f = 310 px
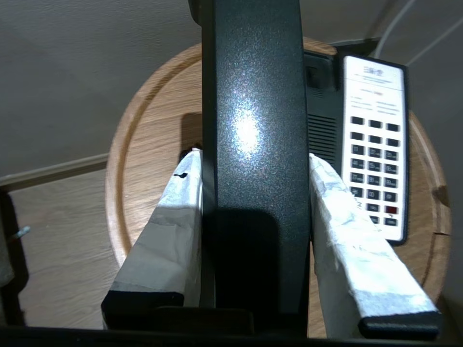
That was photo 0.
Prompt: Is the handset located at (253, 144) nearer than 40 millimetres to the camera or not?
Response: No.

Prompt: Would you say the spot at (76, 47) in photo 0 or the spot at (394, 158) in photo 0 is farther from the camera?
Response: spot at (76, 47) in photo 0

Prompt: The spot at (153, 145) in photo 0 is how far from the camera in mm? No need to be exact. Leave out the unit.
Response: 324

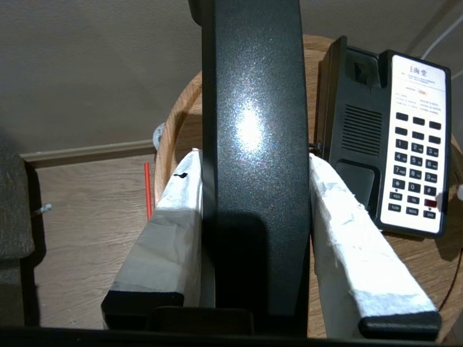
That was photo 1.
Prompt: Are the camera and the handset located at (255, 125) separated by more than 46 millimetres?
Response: Yes.

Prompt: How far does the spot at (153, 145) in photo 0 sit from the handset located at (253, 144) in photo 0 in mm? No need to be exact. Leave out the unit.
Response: 249

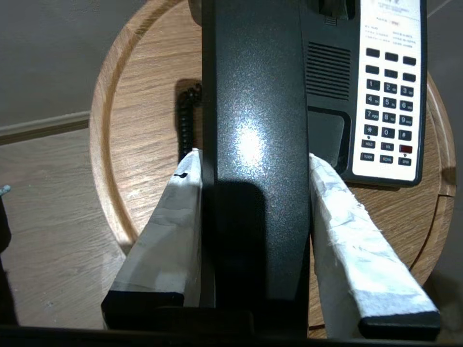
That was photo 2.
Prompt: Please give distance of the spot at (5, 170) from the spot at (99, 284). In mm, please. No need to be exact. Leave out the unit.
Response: 371

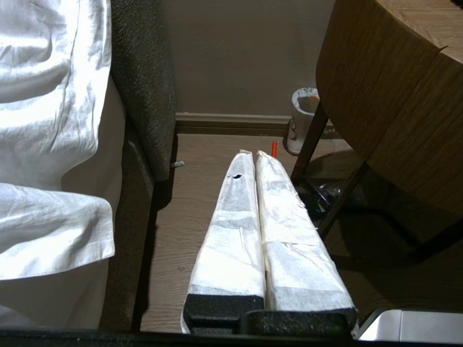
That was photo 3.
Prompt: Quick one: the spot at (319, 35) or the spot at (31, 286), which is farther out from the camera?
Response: spot at (319, 35)

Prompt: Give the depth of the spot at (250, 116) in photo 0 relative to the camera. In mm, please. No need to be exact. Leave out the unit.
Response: 93

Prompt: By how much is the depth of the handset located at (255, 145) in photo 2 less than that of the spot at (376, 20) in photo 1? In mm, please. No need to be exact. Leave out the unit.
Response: 440

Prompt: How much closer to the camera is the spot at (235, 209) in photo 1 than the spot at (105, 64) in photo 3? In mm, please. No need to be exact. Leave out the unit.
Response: 227

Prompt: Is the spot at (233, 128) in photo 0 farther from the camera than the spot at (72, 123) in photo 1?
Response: No.

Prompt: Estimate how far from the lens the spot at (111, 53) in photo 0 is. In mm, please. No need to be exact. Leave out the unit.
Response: 457

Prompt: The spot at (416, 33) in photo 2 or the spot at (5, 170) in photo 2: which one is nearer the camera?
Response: spot at (416, 33) in photo 2

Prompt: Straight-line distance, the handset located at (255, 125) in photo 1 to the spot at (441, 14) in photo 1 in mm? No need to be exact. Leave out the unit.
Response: 636

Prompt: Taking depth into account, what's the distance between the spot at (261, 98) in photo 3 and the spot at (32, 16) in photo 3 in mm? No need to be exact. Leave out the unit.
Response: 673

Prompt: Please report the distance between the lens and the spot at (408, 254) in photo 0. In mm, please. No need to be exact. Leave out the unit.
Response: 362

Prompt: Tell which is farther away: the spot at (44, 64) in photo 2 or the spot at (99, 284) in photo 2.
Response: spot at (99, 284) in photo 2

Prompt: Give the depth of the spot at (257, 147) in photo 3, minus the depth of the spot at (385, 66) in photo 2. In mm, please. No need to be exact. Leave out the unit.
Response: 658

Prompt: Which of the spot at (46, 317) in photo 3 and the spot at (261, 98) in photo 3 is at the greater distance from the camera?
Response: spot at (261, 98) in photo 3

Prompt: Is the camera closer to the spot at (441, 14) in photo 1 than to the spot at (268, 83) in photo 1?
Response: No.

